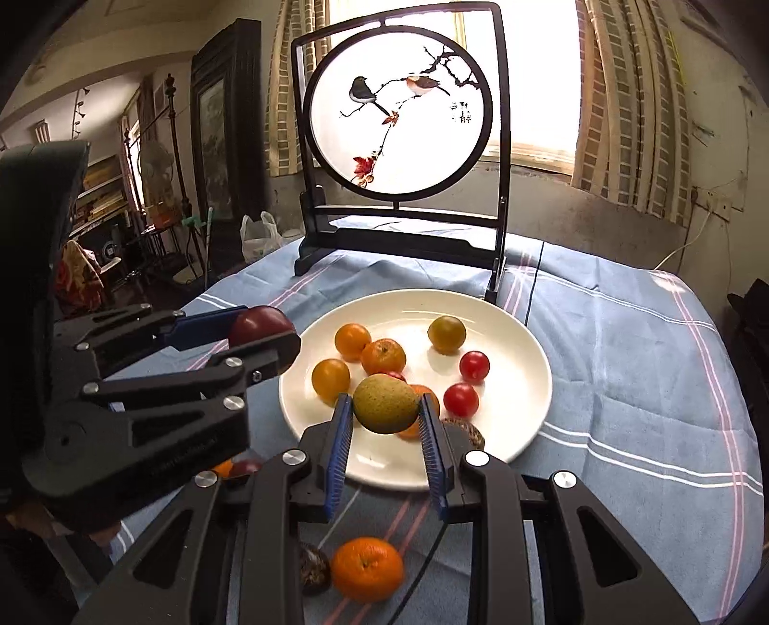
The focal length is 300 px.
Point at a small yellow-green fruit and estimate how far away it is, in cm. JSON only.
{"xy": [386, 404], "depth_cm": 11.3}
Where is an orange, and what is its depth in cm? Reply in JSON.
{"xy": [368, 570], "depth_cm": 12.5}
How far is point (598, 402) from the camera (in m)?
0.238
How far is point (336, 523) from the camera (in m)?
0.181
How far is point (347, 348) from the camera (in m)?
0.301
